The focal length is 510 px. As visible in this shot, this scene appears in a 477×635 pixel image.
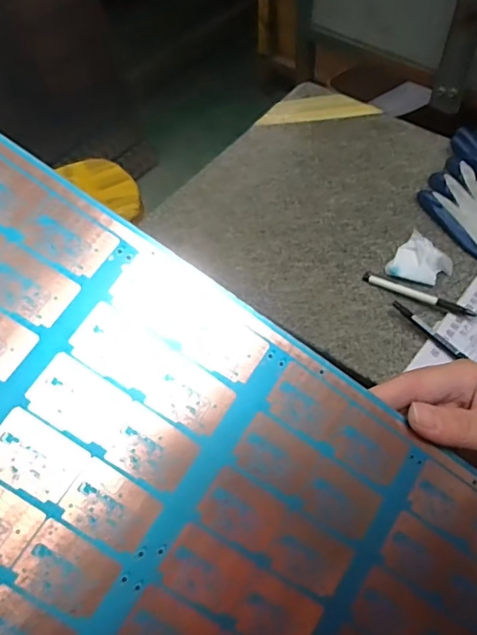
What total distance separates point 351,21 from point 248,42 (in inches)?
40.61

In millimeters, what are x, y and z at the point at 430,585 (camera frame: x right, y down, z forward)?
(93, 130, 234)

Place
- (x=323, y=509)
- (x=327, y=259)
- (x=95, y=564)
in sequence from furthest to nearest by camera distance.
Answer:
1. (x=327, y=259)
2. (x=323, y=509)
3. (x=95, y=564)

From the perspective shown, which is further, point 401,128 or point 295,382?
point 401,128

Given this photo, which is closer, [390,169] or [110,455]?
[110,455]

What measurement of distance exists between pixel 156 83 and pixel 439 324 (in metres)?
1.508

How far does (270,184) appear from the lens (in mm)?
716

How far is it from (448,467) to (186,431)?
0.135m

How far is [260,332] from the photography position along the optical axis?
0.809 feet

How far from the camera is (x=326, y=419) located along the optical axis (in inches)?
9.55

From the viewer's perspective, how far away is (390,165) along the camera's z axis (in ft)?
2.374

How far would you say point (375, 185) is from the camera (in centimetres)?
70.1

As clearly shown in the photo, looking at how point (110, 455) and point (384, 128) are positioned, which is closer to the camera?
point (110, 455)

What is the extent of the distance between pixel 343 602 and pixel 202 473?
8.9 centimetres

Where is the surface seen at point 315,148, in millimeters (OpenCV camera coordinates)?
(113, -243, 751)

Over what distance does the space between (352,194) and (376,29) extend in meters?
0.243

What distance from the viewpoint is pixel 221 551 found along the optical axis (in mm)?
217

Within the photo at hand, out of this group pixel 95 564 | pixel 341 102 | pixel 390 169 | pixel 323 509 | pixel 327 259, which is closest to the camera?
pixel 95 564

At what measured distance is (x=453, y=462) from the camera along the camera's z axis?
25.1cm

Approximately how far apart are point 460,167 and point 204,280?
544mm

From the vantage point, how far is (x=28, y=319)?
0.228 meters

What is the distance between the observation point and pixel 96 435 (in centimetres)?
22.0

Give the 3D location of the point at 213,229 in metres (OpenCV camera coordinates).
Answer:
(-0.031, -0.112, 0.671)
